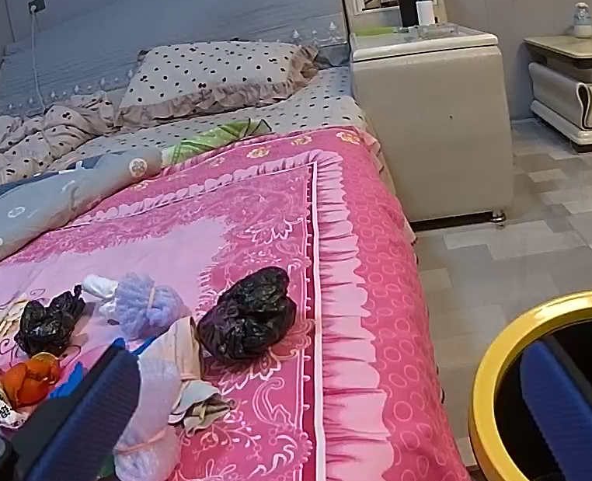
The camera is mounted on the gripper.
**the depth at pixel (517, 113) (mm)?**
2395 mm

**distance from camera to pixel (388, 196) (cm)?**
66.5 cm

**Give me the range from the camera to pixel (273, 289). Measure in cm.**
36.4 cm

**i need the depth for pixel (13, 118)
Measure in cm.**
186.4 cm

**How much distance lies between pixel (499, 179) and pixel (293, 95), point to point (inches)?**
30.2 in

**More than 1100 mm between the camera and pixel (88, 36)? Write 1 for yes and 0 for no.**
1

